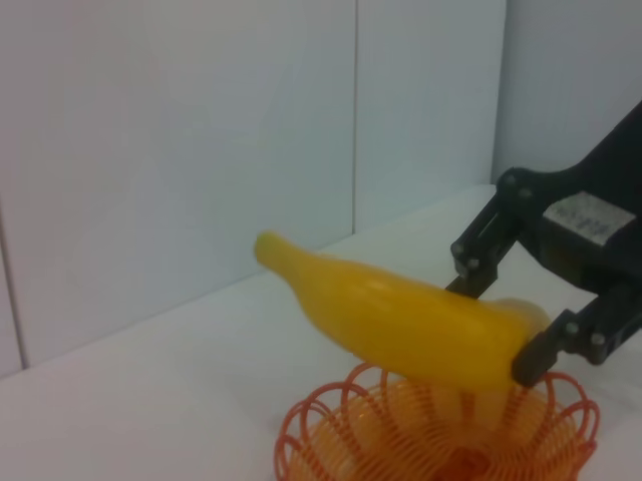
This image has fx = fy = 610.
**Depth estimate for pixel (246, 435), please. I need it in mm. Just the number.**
364

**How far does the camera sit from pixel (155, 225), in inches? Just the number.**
19.3

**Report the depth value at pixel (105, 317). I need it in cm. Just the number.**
47.6

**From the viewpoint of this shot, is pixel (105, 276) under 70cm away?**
Yep

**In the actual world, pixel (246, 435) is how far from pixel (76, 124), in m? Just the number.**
0.238

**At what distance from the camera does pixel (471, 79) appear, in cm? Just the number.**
84.6

